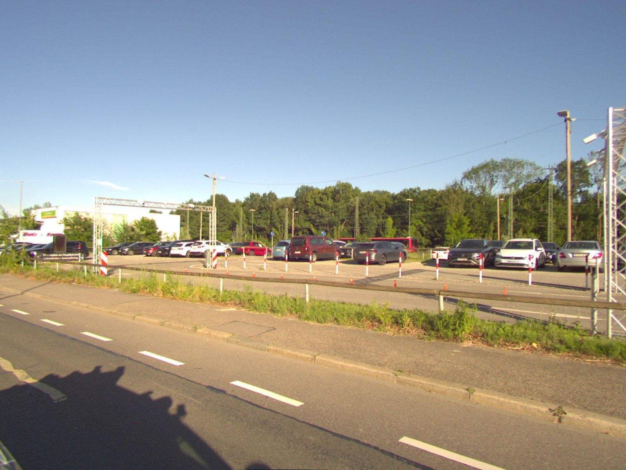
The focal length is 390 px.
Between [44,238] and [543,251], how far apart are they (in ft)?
215

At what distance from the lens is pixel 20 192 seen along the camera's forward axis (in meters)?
42.7

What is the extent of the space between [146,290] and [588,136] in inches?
481

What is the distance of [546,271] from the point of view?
19.2 meters

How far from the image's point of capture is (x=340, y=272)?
63.4ft

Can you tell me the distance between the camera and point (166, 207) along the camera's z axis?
19.9m

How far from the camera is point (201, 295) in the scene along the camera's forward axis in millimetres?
10100

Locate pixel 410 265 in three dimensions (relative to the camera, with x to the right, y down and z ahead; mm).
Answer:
(5864, 1782, 24195)

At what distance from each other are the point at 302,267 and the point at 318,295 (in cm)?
1112

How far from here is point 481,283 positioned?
549 inches

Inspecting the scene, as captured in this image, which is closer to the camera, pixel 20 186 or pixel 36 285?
pixel 36 285

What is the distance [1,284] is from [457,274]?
1948 centimetres

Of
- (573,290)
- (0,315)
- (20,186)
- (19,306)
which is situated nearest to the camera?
(0,315)

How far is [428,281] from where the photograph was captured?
14991 millimetres

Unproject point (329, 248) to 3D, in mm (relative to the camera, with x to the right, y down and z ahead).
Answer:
(1139, 977, 28912)

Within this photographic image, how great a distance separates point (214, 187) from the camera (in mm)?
40121

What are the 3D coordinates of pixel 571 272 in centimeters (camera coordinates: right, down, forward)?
(1155, 163, 1840)

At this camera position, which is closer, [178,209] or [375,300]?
[375,300]

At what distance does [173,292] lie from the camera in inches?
431

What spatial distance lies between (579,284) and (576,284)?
10 cm

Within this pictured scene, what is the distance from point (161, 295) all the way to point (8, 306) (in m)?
3.89

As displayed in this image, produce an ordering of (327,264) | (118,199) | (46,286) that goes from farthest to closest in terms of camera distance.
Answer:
1. (327,264)
2. (118,199)
3. (46,286)

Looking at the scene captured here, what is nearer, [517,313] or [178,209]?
[517,313]
